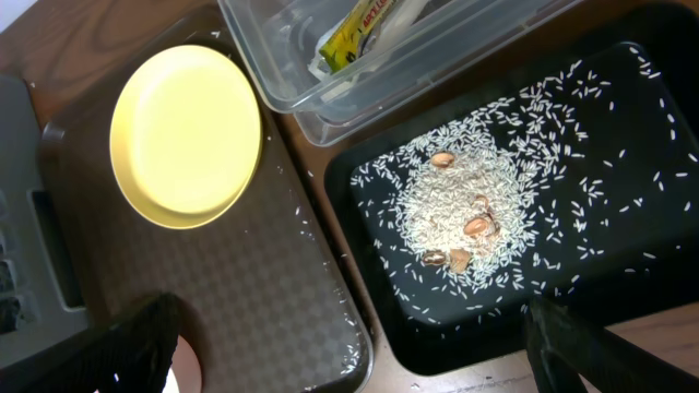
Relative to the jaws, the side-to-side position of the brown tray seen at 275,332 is seven centimetres to the left.
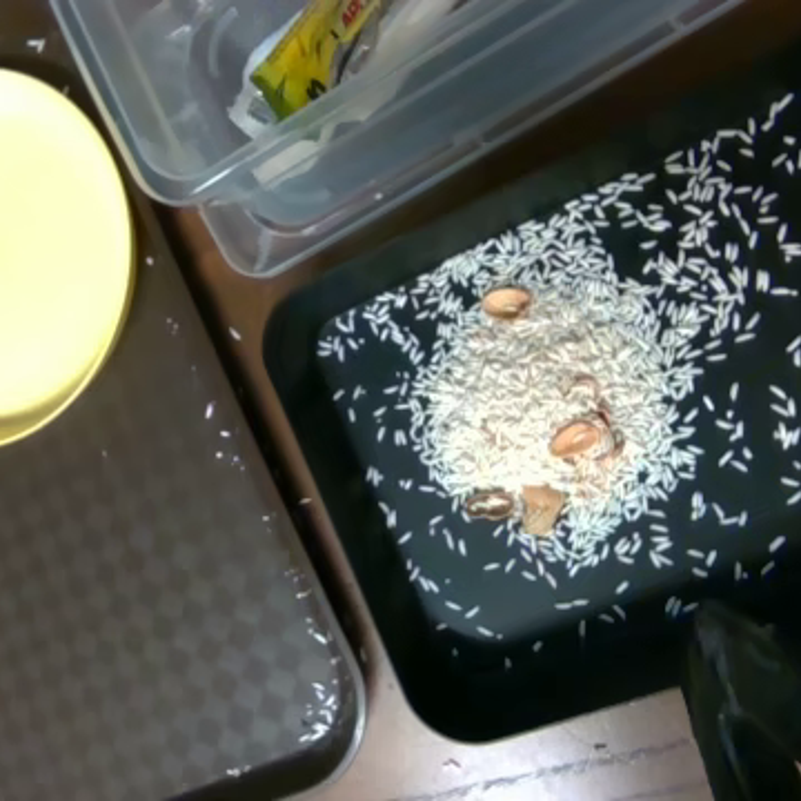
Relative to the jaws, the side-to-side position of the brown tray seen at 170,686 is seven centimetres to the left.
